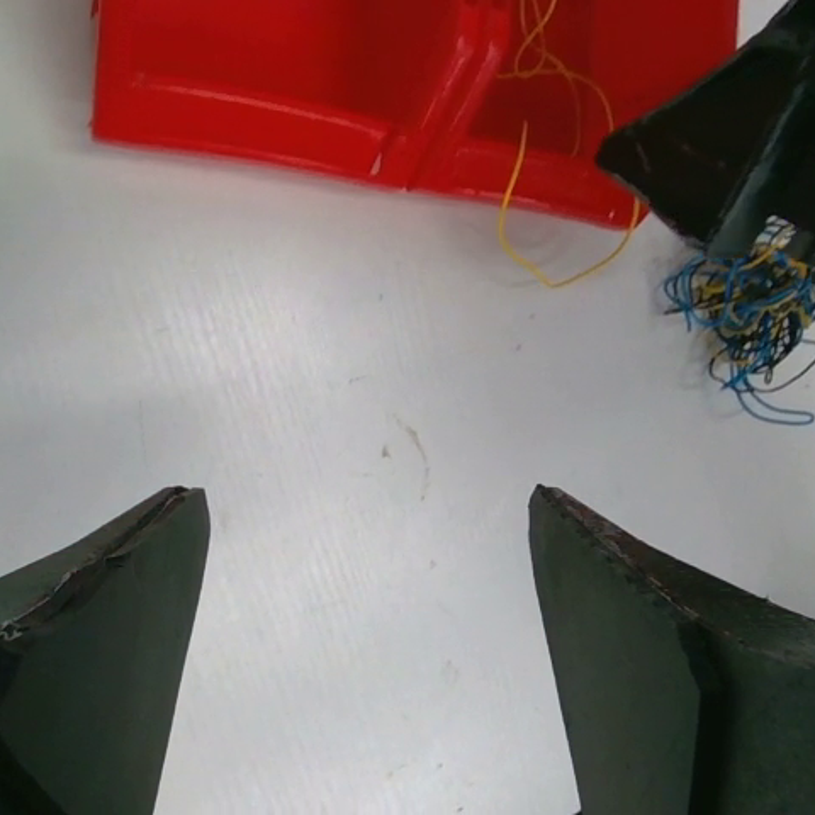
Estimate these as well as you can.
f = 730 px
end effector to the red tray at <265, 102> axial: 17 cm
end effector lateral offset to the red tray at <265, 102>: 3 cm left
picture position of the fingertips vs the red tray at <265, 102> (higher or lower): lower
